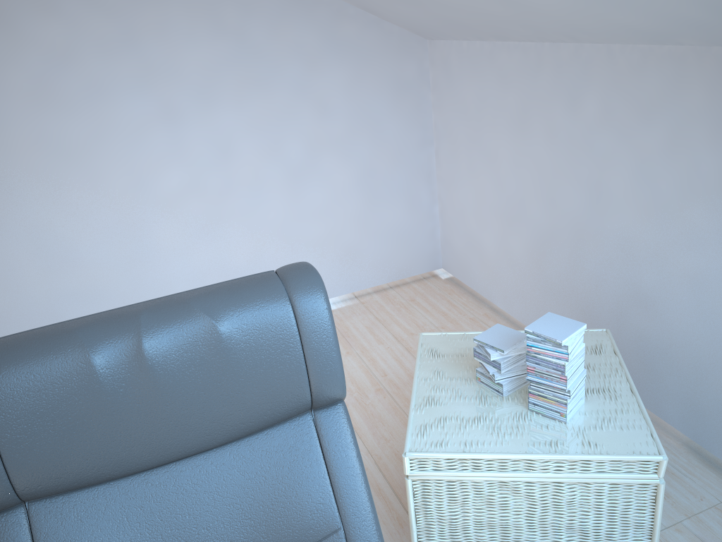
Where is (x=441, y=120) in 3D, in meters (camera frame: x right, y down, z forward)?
(0.48, -0.90, 3.74)

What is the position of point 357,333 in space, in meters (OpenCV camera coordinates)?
(-0.02, 0.36, 3.62)

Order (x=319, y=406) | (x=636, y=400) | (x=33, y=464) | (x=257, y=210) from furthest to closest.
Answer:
(x=257, y=210)
(x=636, y=400)
(x=319, y=406)
(x=33, y=464)

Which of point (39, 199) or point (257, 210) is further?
point (257, 210)

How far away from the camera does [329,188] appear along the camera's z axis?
3.75 meters

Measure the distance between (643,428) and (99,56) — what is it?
2881 mm

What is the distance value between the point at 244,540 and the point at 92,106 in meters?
2.59

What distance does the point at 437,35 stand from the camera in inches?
135

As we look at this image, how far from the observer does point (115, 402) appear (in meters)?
1.16

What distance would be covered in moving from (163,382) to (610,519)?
141cm

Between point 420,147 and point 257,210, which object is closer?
point 257,210

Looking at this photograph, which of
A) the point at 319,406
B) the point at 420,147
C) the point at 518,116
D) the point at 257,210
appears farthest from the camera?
the point at 420,147

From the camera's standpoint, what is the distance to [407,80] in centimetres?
370

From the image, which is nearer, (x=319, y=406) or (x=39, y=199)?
(x=319, y=406)

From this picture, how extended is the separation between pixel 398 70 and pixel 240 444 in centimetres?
286

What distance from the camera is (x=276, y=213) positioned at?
3.68m

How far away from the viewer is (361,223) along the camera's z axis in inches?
154

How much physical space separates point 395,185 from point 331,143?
51 centimetres

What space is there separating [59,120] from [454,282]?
2.47m

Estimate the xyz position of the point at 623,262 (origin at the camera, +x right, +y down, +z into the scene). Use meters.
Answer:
(1.08, -0.04, 2.57)

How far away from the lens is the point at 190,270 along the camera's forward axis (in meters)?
3.60

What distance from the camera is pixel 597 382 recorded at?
2085 millimetres

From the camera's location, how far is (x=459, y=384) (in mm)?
2163
